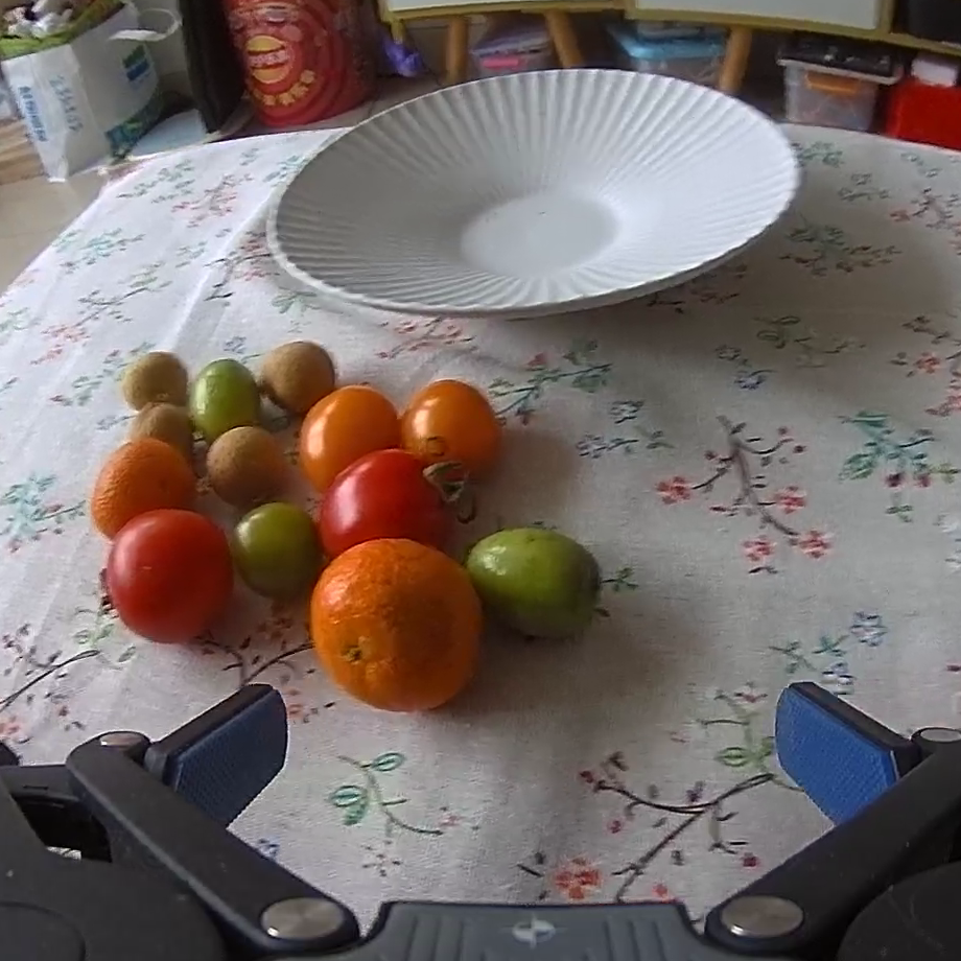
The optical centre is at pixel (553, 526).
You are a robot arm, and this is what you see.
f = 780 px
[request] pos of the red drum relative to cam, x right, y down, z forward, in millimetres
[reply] (-431, -805, 1129)
